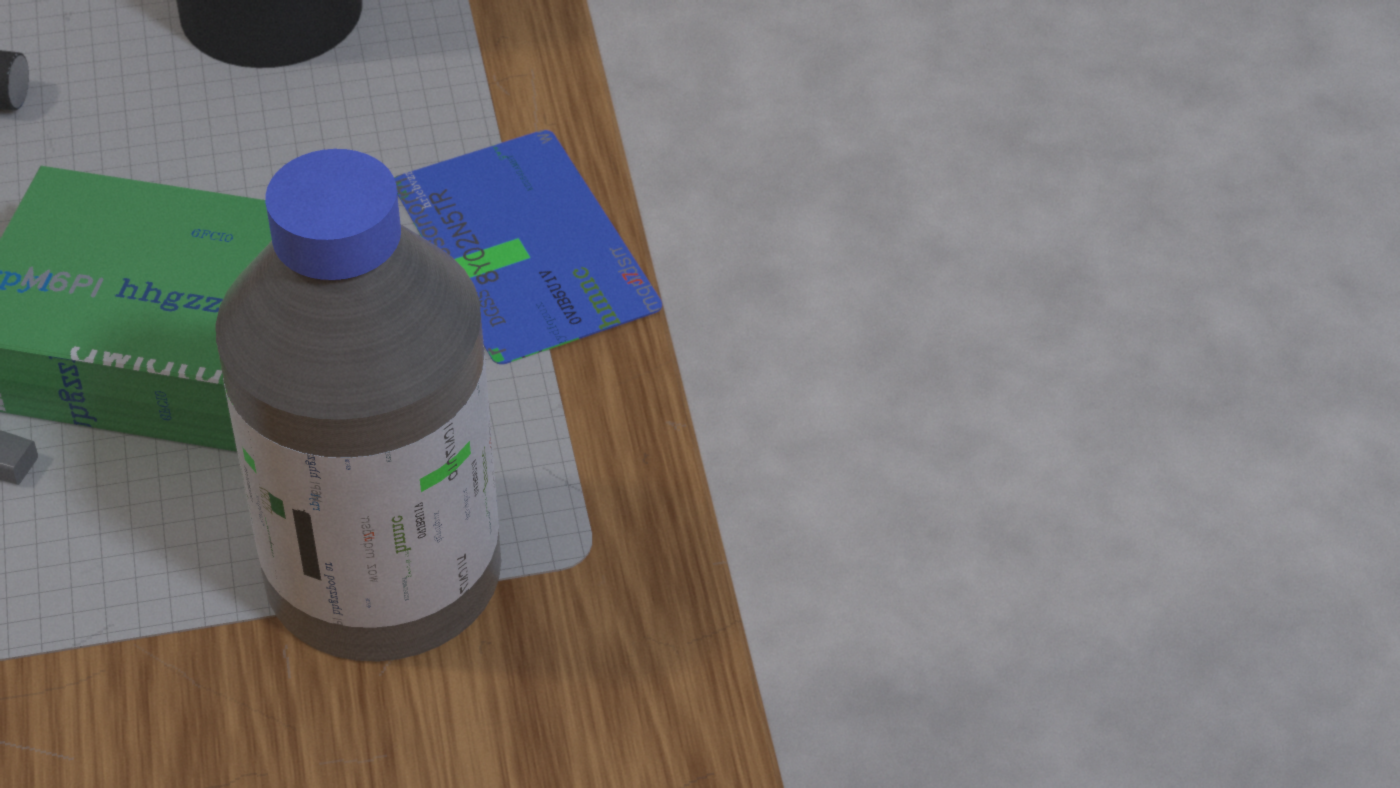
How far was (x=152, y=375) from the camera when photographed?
70.1cm

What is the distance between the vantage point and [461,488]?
2.100ft

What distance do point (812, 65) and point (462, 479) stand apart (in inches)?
50.64

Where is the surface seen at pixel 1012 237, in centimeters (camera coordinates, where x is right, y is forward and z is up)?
(21.5, 177.3, 10.8)

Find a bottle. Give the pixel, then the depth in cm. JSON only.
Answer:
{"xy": [361, 417], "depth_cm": 60.1}

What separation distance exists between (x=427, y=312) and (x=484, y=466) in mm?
59

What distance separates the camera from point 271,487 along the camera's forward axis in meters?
0.630

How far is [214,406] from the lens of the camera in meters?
0.706

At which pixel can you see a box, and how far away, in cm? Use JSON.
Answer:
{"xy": [122, 303], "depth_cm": 71.7}

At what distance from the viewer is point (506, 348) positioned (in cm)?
74.6

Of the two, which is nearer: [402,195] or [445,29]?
[402,195]

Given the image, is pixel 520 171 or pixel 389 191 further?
pixel 520 171

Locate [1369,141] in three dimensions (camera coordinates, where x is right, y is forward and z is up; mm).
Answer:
(479, 1840, 181)

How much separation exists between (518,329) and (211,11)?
157 mm

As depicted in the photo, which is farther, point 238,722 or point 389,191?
point 238,722

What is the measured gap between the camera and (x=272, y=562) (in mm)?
659

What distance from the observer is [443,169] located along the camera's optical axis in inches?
31.31

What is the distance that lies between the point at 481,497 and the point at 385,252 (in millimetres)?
87

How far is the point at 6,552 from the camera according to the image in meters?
0.696
